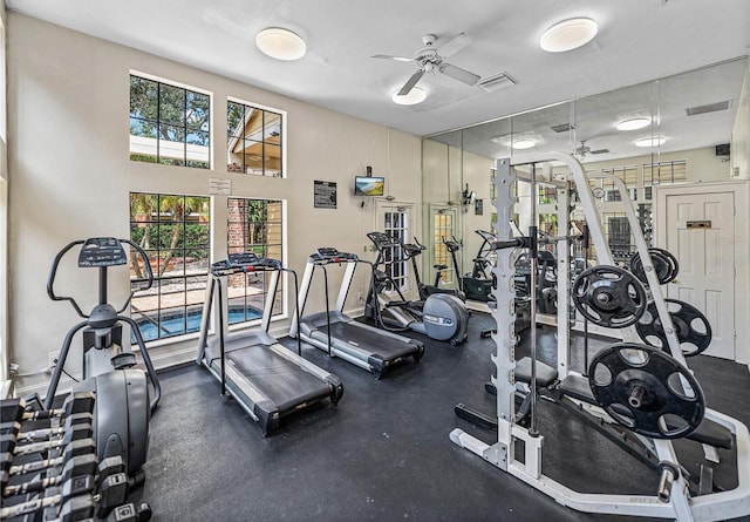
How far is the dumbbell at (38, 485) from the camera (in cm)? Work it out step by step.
Edge pixels: (4, 488), (97, 463)
Actual size: about 28.9 cm
Size in pixels = sqrt((97 - 4)^2 + (488 - 463)^2) = 96 px
Focal length: about 350 px
Depth = focal length * actual size / size in pixels = 350 * 28.9 / 96 = 105.4 cm
